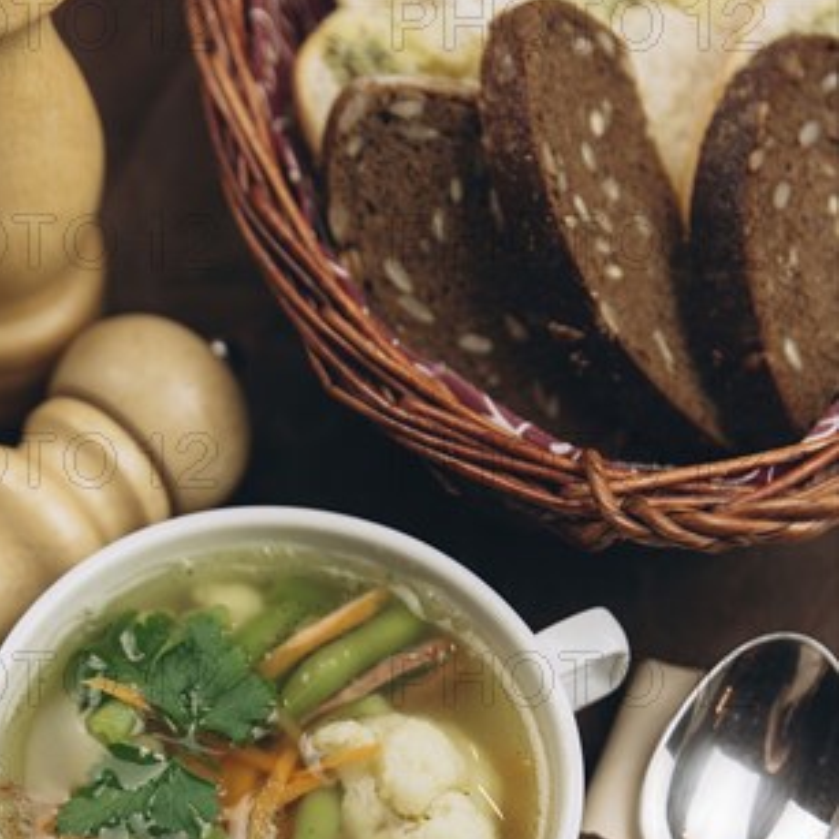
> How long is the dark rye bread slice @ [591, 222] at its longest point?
9.5 centimeters or so.
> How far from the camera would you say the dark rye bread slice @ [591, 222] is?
Somewhere near 57.5 centimeters.
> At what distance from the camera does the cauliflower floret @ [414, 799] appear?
Around 53.5 centimeters.
